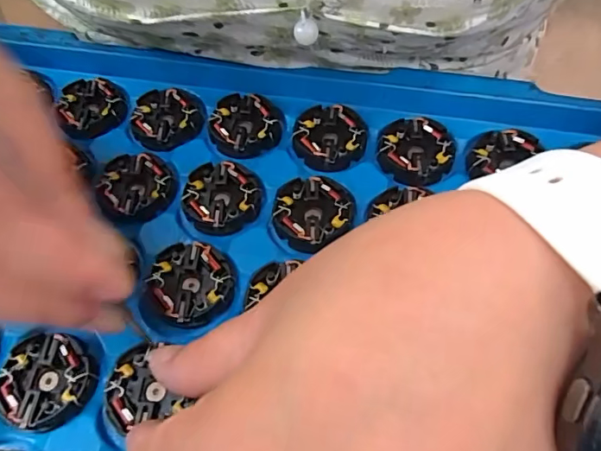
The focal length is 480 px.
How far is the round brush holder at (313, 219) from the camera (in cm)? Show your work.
Edge pixels: (272, 213), (356, 213)
Physical size ~ 3.4 cm
Apparent size = 356 - 272 = 84 px
Distance from the camera = focal length * physical size / apparent size = 480 * 3.4 / 84 = 19.4 cm
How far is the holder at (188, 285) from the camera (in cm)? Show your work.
Edge pixels: (142, 285), (236, 285)
Physical size ~ 3.5 cm
Apparent size = 236 - 142 = 94 px
Distance from the camera = focal length * physical size / apparent size = 480 * 3.5 / 94 = 17.9 cm
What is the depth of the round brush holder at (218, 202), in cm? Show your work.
Edge pixels: (181, 198), (265, 198)
Physical size ~ 3.4 cm
Apparent size = 265 - 181 = 84 px
Distance from the camera = focal length * physical size / apparent size = 480 * 3.4 / 84 = 19.4 cm
